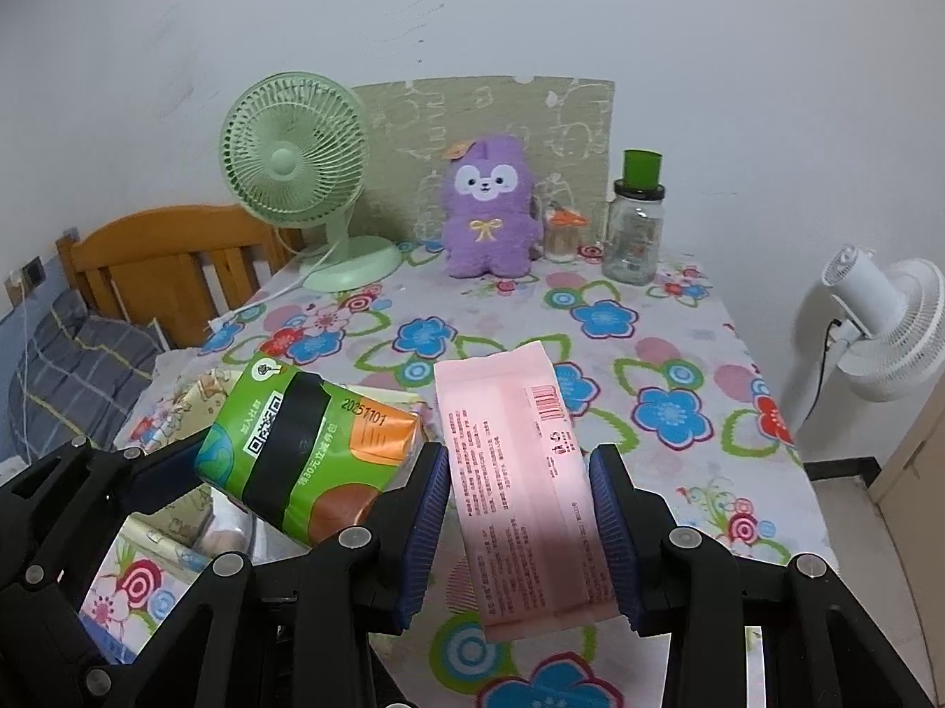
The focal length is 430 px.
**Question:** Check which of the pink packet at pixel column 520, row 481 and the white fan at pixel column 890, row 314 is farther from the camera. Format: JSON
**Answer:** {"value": "white fan"}

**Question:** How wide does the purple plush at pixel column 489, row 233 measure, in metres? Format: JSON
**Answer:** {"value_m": 0.124}

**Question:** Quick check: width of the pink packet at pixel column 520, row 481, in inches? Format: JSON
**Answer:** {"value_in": 1.5}

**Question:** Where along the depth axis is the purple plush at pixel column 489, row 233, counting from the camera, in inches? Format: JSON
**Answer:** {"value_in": 22.9}

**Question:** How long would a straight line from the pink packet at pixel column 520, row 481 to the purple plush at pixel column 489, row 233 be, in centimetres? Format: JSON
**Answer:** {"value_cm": 50.7}

